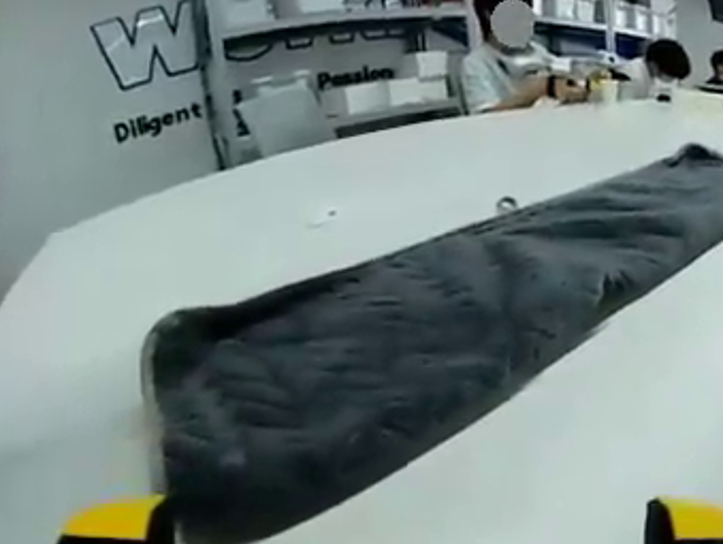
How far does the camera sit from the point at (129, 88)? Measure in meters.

Close to 2.290 m.

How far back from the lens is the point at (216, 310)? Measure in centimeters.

Approximately 25.8 cm.

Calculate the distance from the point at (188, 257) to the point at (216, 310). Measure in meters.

I'd say 0.268 m.

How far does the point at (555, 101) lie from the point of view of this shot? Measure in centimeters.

146.8 cm or so.

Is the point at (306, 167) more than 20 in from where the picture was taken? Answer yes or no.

yes

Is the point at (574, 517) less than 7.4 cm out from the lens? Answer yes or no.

no

